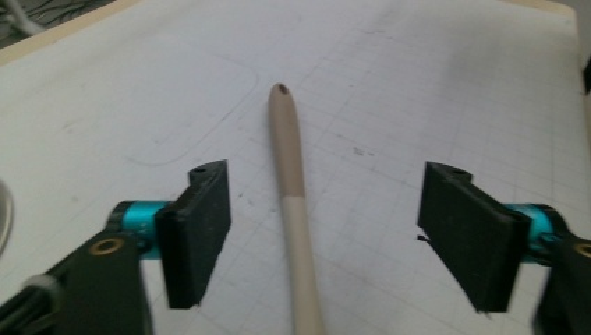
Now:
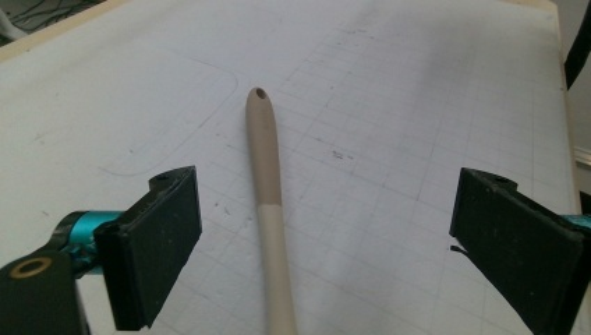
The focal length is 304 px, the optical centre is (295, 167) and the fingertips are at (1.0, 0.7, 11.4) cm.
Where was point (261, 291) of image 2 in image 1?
[285, 280]
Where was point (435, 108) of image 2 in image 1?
[455, 108]
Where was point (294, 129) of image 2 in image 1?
[315, 125]
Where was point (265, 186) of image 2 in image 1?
[289, 179]
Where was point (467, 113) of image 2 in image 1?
[487, 115]
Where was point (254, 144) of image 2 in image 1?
[277, 138]
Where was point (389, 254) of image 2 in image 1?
[410, 249]
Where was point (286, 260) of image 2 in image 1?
[310, 251]
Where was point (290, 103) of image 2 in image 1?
[311, 100]
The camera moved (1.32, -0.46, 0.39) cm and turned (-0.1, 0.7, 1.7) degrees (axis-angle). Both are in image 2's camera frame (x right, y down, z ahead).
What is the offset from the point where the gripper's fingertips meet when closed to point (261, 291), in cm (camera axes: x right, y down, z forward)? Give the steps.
In image 1: (285, 280)
Lens distortion: small
Without the rotation = (285, 280) rotated by (0.1, -0.7, -1.7) degrees = (285, 280)
Parallax in x = 285 − 261 = 24 px
Pixels from centre = 285 − 295 = -10 px
Depth = (focal length × move right − pixels from centre × move ahead) / parallax = (304 × 1.32 − (-10) × 0.39) / 24 = (401.28 − (-3.9)) / 24 = 405.18 / 24 = 16.9 cm
Right of the camera = (x − centre x) × depth / focal length = (261 − 295) × 16.9 / 304 = -1.9 cm
Down from the camera = (y − centre y) × depth / focal length = (291 − 167) × 16.9 / 304 = 6.9 cm
From the fingertips = (right, down, depth) − fingertips = (-1.9, 6.9, 16.9) − (1.0, 0.7, 11.4) = (-2.9, 6.2, 5.5) cm
Between the fingers? no
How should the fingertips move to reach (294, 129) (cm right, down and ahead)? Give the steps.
In image 1: (315, 125)
Lens distortion: small
Without the rotation = (315, 125) rotated by (0.1, -0.7, -1.7) degrees = (310, 124)
Parallax in x = 310 − 294 = 16 px
Pixels from centre = 310 − 295 = 15 px
Depth = (focal length × move right − pixels from centre × move ahead) / parallax = (304 × 1.32 − 15 × 0.39) / 16 = (401.28 − 5.85) / 16 = 395.43 / 16 = 24.7 cm
Right of the camera = (x − centre x) × depth / focal length = (294 − 295) × 24.7 / 304 = -0.1 cm
Down from the camera = (y − centre y) × depth / focal length = (129 − 167) × 24.7 / 304 = -3.1 cm
From the fingertips = (right, down, depth) − fingertips = (-0.1, -3.1, 24.7) − (1.0, 0.7, 11.4) = (-1.1, -3.8, 13.3) cm
Between the fingers? no
